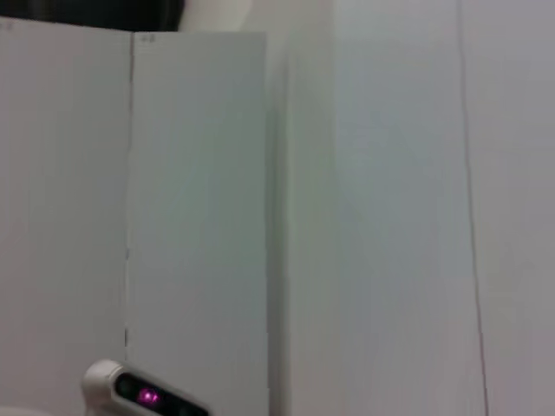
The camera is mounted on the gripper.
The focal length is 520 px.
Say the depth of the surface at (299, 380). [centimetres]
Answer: 109.1 centimetres or so.
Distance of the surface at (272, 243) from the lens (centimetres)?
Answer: Depth: 129.4 centimetres.
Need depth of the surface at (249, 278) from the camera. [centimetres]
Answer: That's 133.8 centimetres.
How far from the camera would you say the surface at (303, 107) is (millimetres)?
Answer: It's 1142 millimetres away.
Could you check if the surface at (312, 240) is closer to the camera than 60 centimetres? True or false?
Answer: false
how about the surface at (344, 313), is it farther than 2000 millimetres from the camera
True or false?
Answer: false
